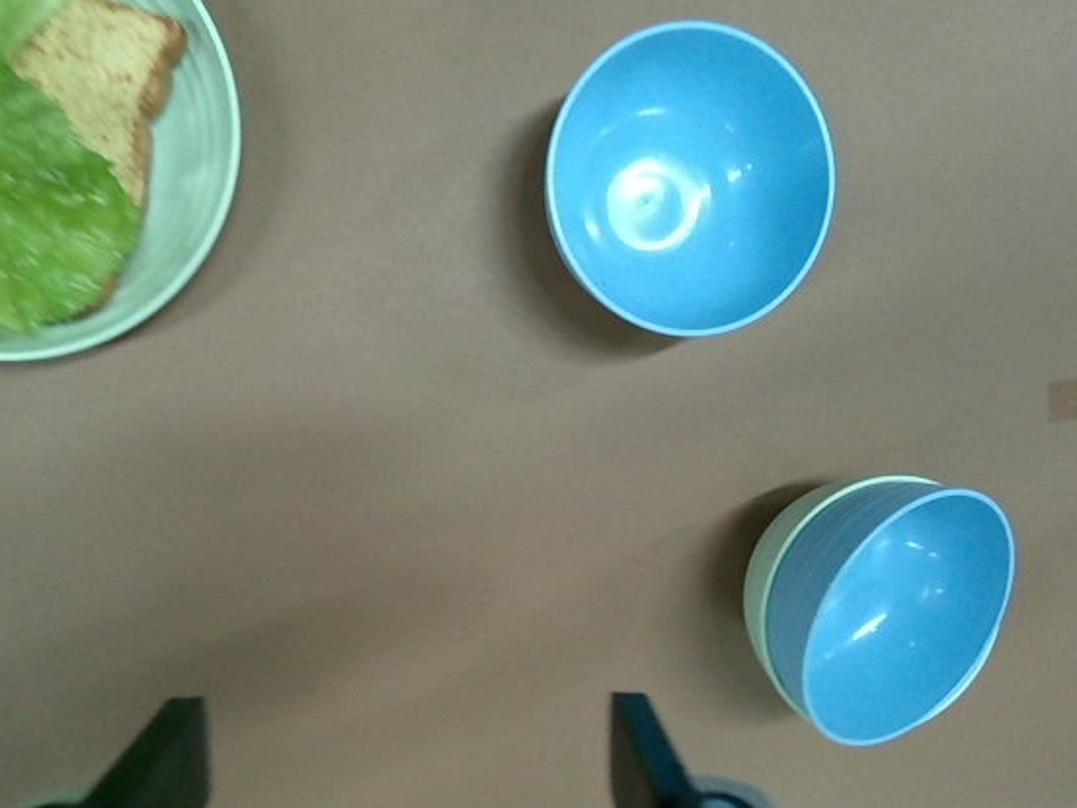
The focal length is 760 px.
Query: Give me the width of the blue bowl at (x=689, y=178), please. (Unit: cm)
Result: 12.9 cm
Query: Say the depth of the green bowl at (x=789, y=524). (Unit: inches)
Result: 14.4 in
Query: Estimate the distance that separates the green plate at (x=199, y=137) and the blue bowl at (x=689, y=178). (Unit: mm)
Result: 233 mm
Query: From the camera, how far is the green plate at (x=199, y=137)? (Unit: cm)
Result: 33.4 cm
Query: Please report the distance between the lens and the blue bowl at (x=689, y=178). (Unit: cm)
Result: 37.5 cm
